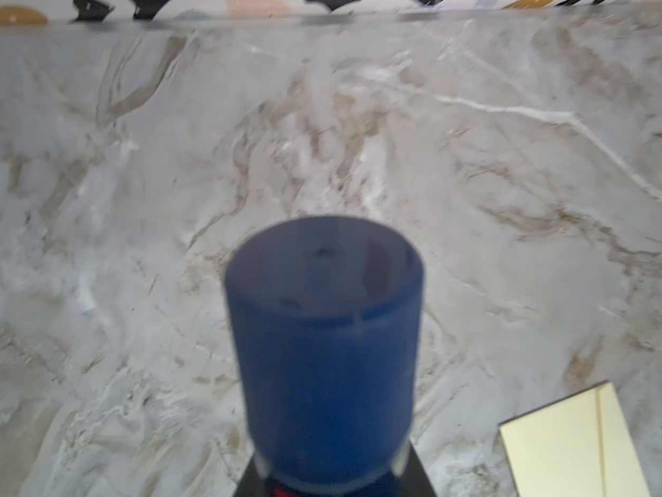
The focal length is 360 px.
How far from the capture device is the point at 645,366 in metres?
0.299

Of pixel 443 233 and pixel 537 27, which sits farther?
pixel 537 27

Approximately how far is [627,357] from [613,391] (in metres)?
0.033

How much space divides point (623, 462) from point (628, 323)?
10.5 centimetres

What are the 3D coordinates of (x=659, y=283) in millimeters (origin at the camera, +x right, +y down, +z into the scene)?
(302, 30, 321)

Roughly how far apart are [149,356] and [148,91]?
7.13 inches

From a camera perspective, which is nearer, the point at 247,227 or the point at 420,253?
the point at 247,227

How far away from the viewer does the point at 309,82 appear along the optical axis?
0.301 m

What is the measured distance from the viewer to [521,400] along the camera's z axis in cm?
27.2

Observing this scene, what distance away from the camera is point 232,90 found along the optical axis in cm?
28.6

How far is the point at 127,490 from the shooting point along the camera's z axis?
21.6 cm

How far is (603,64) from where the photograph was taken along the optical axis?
1.219 feet

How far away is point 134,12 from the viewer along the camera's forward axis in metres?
0.298

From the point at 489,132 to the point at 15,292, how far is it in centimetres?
37.7

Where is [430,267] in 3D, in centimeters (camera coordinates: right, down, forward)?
(7.9, 1.5, 28.3)

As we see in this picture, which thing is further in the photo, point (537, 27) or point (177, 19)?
point (537, 27)

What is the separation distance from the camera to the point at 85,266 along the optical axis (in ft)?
0.782

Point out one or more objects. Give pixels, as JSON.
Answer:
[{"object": "blue-capped stick", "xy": [321, 331]}]
